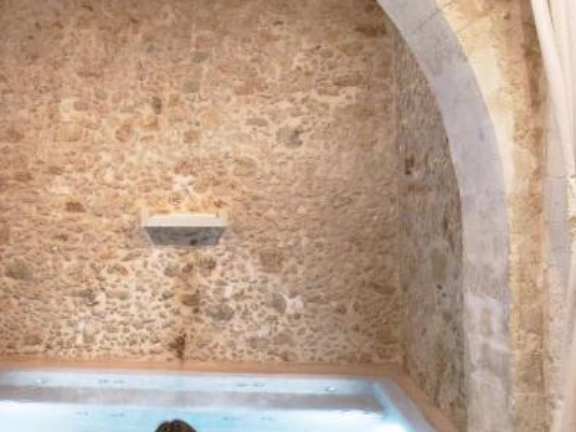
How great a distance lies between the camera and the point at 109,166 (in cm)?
537

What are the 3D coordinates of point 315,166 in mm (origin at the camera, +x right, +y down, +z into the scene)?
(180, -410, 5533)

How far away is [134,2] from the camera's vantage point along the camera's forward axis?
533 centimetres

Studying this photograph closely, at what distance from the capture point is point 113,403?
14.1 feet

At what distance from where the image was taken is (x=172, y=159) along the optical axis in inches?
213

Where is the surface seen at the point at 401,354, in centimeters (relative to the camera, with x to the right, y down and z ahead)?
(84, 108, 557)

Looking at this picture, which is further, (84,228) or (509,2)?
(84,228)

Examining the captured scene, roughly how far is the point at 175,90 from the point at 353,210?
175 centimetres

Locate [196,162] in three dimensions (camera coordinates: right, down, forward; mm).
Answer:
(-785, -449, 5438)

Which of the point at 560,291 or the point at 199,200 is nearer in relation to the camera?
the point at 560,291

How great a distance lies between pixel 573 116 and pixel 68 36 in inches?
165

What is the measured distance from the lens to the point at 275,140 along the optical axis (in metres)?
5.50

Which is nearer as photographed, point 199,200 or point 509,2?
point 509,2

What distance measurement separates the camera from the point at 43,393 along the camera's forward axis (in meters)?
4.53

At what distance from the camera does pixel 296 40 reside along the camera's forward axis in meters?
5.48

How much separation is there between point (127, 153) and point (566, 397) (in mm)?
3959

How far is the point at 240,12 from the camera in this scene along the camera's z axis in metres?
5.42

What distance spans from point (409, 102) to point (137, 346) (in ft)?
9.50

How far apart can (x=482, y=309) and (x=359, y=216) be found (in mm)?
2460

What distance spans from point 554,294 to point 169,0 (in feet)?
12.5

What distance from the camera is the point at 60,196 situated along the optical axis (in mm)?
5350
